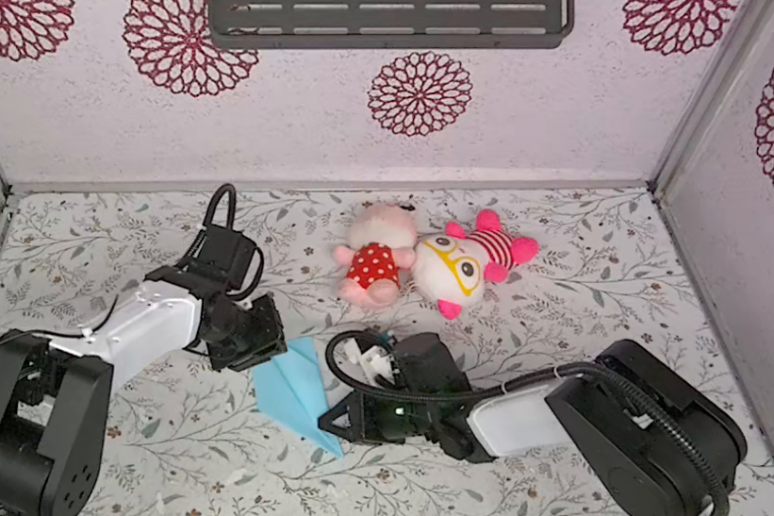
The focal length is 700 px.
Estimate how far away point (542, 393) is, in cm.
62.2
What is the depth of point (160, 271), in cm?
73.7
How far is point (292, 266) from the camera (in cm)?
113.3
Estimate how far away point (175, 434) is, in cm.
94.8
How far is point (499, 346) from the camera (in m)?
1.035
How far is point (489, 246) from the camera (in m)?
1.067
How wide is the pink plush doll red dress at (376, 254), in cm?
10.9
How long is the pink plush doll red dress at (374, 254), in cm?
17.5
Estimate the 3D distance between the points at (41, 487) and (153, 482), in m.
0.421
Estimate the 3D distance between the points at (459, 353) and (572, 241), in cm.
30.7
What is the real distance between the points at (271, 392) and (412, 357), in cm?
25.2
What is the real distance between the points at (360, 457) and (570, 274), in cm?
46.9
